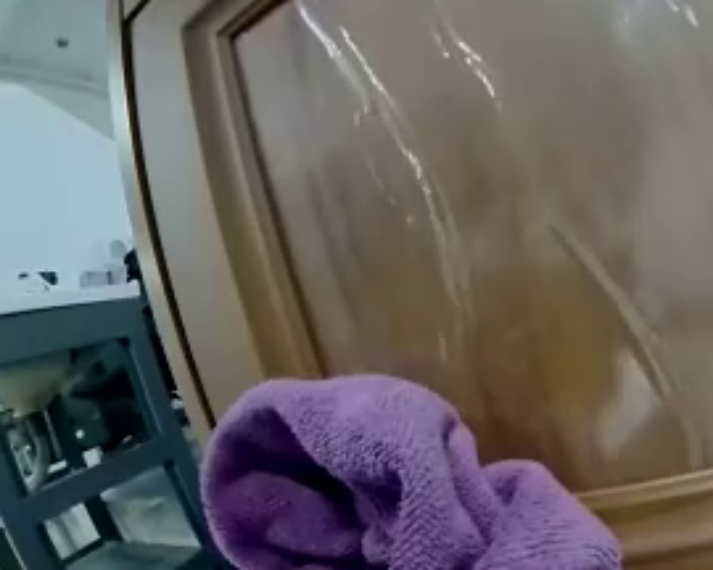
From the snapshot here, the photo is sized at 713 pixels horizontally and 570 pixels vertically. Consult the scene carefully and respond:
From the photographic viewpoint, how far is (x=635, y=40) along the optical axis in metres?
0.078

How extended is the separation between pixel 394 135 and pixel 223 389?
10.1 cm

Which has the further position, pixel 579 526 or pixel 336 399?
pixel 336 399

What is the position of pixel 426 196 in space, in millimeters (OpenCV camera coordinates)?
(18, -24, 107)

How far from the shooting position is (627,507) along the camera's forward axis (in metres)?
0.075

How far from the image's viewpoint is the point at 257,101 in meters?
0.137

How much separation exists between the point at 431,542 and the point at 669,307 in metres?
0.076

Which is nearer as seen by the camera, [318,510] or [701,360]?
[701,360]

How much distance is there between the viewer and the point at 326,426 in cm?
9.4

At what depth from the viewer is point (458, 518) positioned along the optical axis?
0.070m

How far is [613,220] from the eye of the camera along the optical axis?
0.082 metres

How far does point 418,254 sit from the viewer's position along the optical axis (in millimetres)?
109

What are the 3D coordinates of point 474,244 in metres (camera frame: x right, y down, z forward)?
(0.030, -0.011, 0.101)

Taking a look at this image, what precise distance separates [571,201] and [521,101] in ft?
0.094

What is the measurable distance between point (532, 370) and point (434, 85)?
0.264ft

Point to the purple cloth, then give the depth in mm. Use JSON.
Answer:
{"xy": [402, 531], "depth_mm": 71}

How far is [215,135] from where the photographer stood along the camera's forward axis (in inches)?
5.55

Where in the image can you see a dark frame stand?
(67, 428)

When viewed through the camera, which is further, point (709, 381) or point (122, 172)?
point (122, 172)
